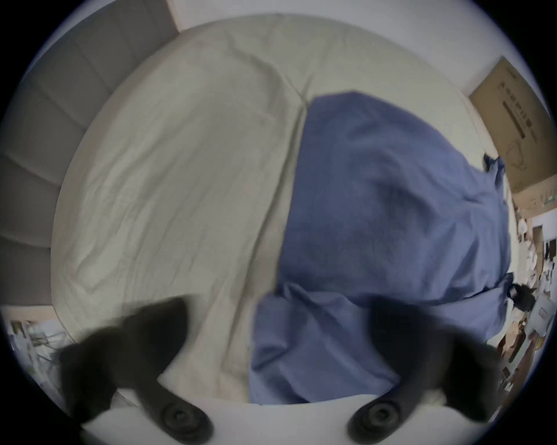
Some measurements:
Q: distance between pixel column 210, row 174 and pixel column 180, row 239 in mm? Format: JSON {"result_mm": 67}
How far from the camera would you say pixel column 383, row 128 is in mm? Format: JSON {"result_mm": 150}
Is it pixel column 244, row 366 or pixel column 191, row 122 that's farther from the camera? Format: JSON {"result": "pixel column 191, row 122"}
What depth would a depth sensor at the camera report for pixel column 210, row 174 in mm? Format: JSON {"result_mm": 143}
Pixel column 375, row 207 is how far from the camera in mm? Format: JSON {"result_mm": 140}
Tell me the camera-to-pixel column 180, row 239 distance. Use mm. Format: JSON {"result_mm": 136}
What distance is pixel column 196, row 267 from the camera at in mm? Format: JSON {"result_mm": 132}
